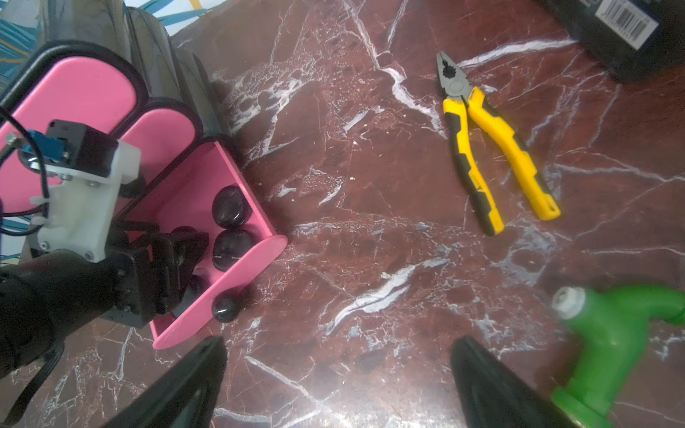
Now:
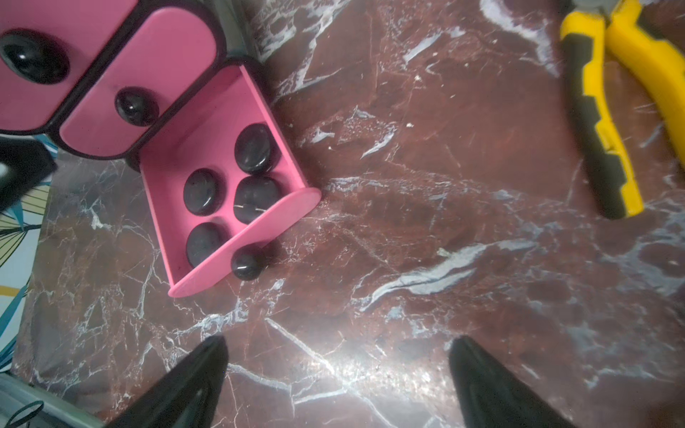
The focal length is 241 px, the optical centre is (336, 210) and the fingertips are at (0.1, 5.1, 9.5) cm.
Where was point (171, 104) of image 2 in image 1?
[155, 177]
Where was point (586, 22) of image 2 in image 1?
[454, 105]
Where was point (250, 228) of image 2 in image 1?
[228, 275]
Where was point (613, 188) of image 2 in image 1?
[484, 215]
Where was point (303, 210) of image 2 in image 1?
[273, 254]
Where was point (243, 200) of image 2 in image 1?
[221, 251]
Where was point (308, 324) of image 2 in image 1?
[283, 355]
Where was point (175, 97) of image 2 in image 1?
[160, 171]
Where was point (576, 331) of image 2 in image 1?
[481, 323]
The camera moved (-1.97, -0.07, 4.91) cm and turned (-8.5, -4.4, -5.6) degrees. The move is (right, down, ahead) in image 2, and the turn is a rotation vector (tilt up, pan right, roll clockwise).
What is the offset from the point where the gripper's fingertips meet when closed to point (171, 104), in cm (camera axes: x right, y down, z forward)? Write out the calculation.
Same point in image 1: (155, 177)
Lens distortion: small, but non-square pixels can throw off triangulation
Estimated depth: about 23.5 cm
Right of the camera: about -16.1 cm
Down from the camera: about -9.7 cm
From the fingertips = (right, down, depth) - fingertips = (-16.1, -9.7, 23.5) - (0.1, 5.1, 9.5) = (-16.2, -14.8, 14.0) cm
If I closed now, would that point be between the fingertips? no
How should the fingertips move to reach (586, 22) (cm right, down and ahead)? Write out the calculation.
Same point in image 1: (454, 105)
Lens distortion: small
Corrected for the turn = (454, 105) rotated by (8.5, 4.4, 5.6) degrees = (502, 68)
Shift in x = 502 - 586 = -84 px
Pixels from centre = 502 - 336 = 166 px
Depth = (focal length * move right - pixels from centre * move ahead) / shift = (241 * (-1.97) - 166 * 4.91) / (-84) = (-474.77 - 815.06) / (-84) = -1289.83 / (-84) = 15.4 cm
Right of the camera: about 16.1 cm
Down from the camera: about -11.3 cm
From the fingertips = (right, down, depth) - fingertips = (16.1, -11.3, 15.4) - (0.1, 5.1, 9.5) = (16.0, -16.4, 5.9) cm
If I closed now, would that point be between the fingertips? no
